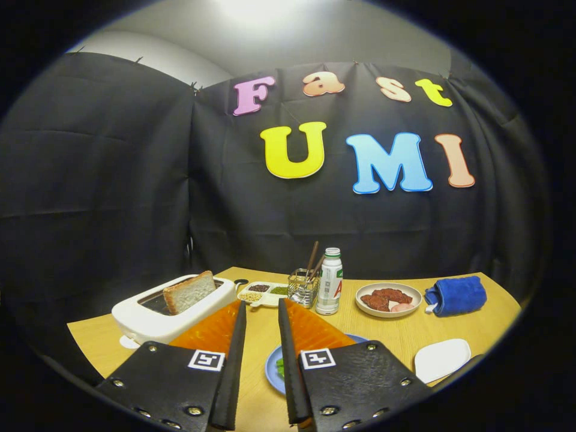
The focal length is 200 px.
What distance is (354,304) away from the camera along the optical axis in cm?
50.1

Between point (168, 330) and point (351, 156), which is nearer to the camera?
point (168, 330)

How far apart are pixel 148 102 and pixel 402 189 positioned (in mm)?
1391

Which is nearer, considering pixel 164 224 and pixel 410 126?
pixel 410 126

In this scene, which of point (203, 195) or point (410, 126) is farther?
point (203, 195)

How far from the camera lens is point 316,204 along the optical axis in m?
0.834

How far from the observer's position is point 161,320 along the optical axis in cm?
14.9

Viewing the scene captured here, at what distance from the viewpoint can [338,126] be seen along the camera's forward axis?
31.85 inches

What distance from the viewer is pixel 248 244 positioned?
904 mm

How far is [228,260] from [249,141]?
27.94 inches

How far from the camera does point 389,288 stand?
21.30 inches

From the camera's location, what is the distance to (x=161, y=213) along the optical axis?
2.800 feet

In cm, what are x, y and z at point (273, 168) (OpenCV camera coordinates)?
(-6.1, -25.6, 89.6)

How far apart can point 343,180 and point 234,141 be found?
60.2cm

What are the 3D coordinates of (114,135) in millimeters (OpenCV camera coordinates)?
(-803, -469, 578)

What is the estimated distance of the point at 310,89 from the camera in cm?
84.6

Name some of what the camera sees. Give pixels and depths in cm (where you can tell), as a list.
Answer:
- white toaster (153,318): 15.0 cm
- white tray (441,359)
- blue plate (272,366): 23.0 cm

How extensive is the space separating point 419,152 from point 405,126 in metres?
0.152
